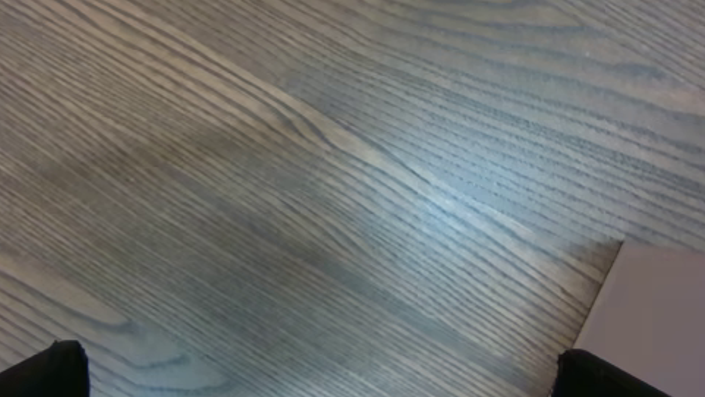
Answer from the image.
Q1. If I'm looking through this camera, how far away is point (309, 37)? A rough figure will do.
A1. 28 cm

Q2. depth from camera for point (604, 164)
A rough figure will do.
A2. 28 cm

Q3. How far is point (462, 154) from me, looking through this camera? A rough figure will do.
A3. 28 cm

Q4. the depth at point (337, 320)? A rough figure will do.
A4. 28 cm

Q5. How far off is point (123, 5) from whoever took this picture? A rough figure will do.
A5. 27 cm

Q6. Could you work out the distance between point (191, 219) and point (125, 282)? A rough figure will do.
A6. 5 cm

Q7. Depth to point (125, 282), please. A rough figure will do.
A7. 27 cm

